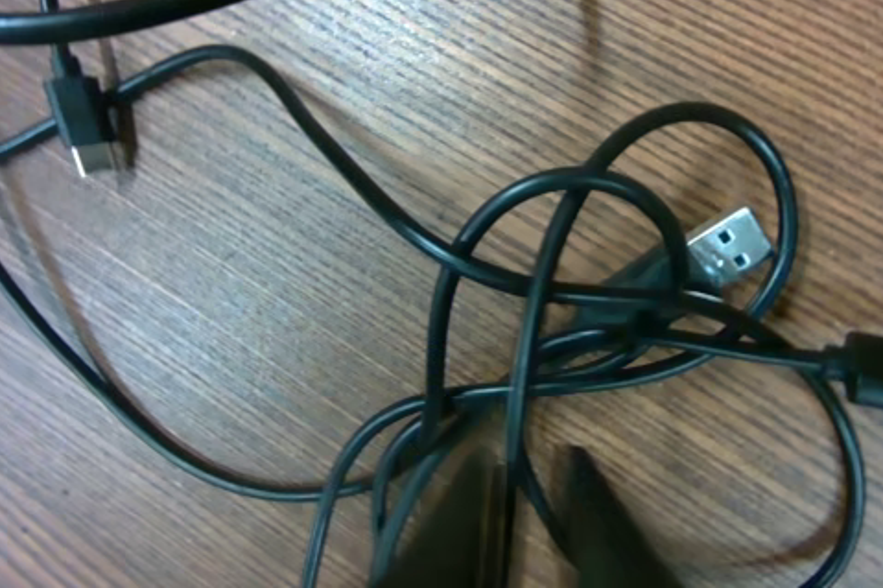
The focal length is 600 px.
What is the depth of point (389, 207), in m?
0.130
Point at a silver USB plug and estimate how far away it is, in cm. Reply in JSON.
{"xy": [732, 247], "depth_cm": 11.3}
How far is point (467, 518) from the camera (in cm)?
6.8
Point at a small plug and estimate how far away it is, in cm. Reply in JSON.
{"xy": [85, 128], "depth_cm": 13.9}
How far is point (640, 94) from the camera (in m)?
0.122
